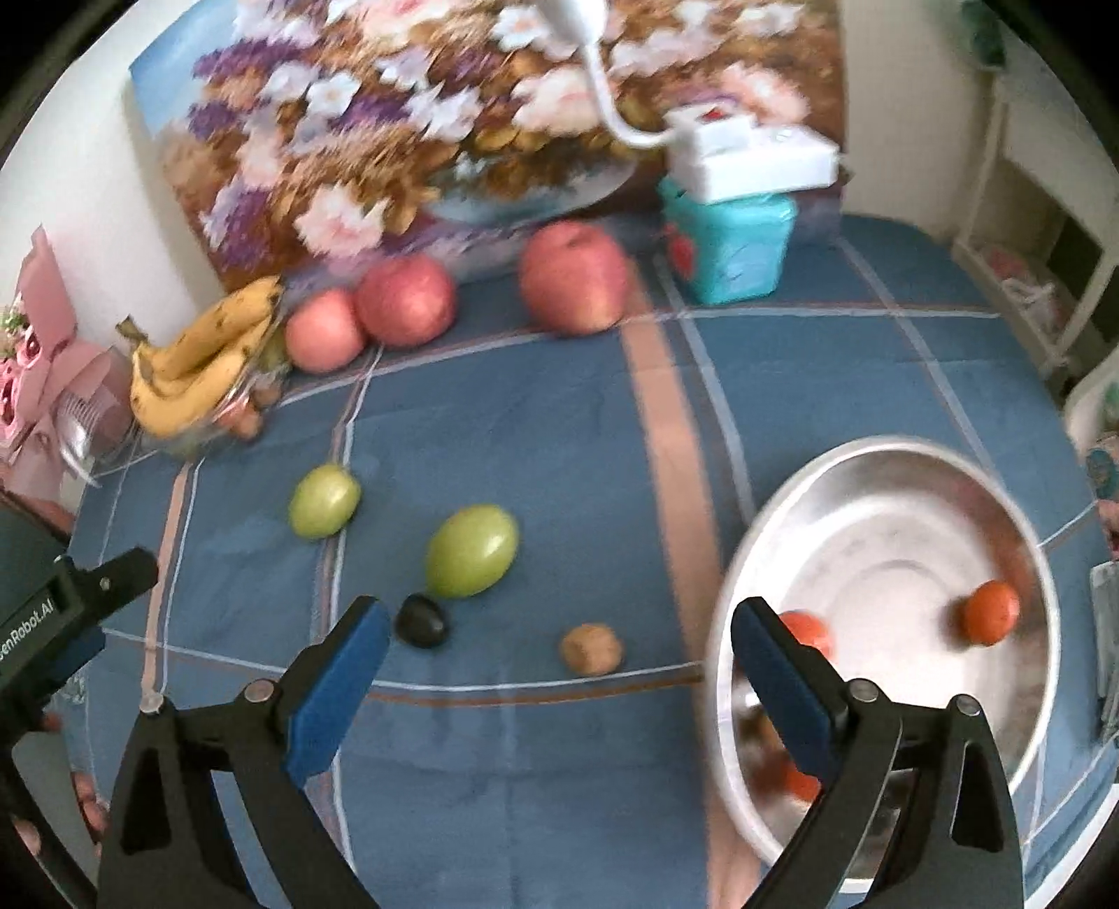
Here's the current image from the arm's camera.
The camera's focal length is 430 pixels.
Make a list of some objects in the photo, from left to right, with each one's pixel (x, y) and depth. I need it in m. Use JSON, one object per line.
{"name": "green fruit", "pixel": [274, 356], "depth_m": 0.300}
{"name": "red apple", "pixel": [324, 334], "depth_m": 0.289}
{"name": "green fruit", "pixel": [328, 497], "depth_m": 0.228}
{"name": "red apple", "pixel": [408, 301], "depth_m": 0.275}
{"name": "black oval fruit", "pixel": [419, 623], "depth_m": 0.196}
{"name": "green fruit", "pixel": [473, 549], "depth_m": 0.195}
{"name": "red apple", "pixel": [575, 278], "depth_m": 0.245}
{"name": "white power strip", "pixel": [718, 152], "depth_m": 0.188}
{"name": "teal plastic container", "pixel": [733, 251], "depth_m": 0.240}
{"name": "small orange tomato", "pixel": [804, 787], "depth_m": 0.125}
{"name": "small orange tomato", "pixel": [810, 630], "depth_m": 0.152}

